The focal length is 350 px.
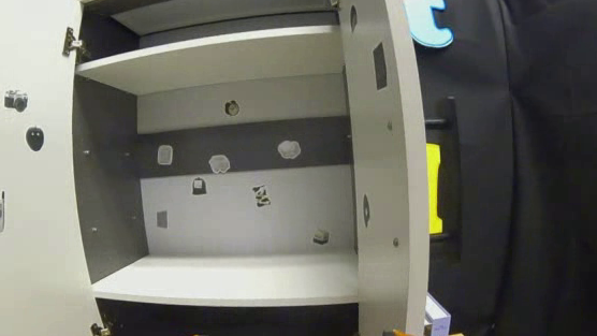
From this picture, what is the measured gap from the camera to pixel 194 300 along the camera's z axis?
1.659ft

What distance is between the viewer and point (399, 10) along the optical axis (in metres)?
0.221

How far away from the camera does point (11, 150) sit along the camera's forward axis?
380mm

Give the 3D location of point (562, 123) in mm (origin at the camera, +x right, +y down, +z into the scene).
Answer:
(879, -181, 894)

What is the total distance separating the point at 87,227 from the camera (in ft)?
1.858

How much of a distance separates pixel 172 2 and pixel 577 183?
127.2 cm

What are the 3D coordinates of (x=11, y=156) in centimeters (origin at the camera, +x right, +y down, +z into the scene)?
(-42.7, -2.8, 38.0)

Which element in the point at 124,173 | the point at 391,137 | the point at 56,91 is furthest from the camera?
the point at 124,173

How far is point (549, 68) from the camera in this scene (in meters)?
0.924

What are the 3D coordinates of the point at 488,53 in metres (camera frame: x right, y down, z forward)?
(0.712, -0.499, 1.092)

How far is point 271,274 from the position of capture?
0.625 meters

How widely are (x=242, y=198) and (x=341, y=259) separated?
11.02 inches

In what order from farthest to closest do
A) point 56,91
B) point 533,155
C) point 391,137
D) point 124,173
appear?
point 533,155, point 124,173, point 56,91, point 391,137

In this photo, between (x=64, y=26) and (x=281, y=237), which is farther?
(x=281, y=237)

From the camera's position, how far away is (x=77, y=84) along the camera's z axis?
21.91 inches

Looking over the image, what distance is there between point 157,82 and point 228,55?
218 millimetres

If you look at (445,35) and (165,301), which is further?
(445,35)

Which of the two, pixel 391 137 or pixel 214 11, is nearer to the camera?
pixel 391 137

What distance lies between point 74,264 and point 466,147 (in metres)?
1.170

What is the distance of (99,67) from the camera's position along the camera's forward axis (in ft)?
1.813

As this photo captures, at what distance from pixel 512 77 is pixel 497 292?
93.9cm

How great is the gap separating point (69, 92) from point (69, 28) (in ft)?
0.485

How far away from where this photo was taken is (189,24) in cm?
78.6
